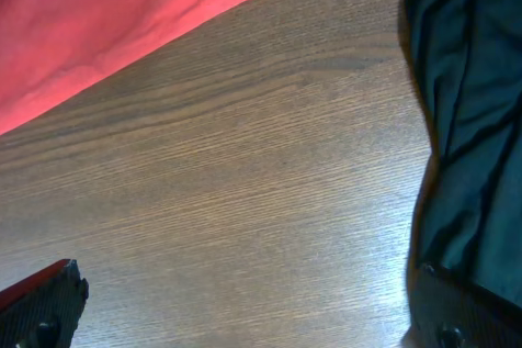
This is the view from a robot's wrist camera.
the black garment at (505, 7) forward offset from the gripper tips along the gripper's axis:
18 centimetres
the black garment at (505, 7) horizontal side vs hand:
right
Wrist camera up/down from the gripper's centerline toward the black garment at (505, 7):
up
